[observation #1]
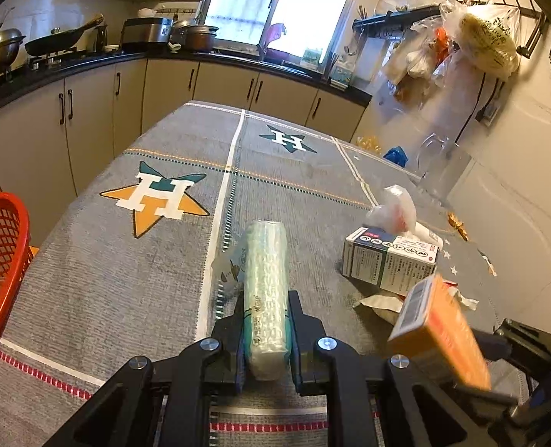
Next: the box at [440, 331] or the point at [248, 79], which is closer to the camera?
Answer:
The closer one is the box at [440, 331].
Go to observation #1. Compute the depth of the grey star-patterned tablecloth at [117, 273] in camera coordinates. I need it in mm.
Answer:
About 125mm from the camera.
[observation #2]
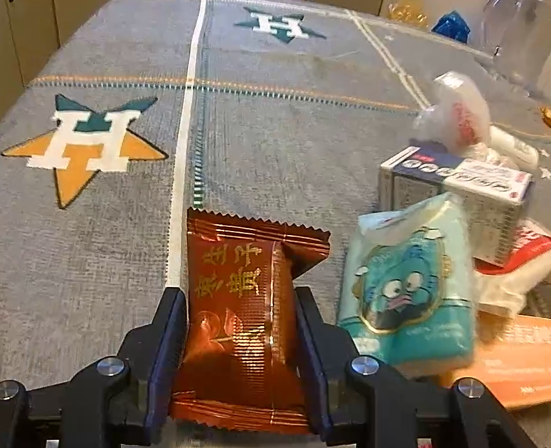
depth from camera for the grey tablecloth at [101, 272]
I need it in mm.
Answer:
Roughly 139mm from the viewpoint.
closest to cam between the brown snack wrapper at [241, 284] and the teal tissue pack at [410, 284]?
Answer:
The brown snack wrapper is nearer the lens.
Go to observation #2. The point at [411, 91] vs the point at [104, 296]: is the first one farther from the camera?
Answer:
Yes.
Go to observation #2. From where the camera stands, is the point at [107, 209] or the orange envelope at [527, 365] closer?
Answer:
The orange envelope at [527, 365] is closer to the camera.
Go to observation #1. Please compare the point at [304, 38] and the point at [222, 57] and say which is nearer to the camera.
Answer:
Should be the point at [222, 57].
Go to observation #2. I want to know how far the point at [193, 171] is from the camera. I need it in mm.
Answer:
Its depth is about 188mm.
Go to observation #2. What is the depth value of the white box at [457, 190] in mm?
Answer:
148mm or so.
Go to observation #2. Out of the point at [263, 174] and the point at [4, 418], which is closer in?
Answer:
The point at [4, 418] is closer.
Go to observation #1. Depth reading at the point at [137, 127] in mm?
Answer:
I'd estimate 1281mm.
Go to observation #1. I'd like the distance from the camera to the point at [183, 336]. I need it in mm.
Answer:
The point at [183, 336] sits about 115mm away.
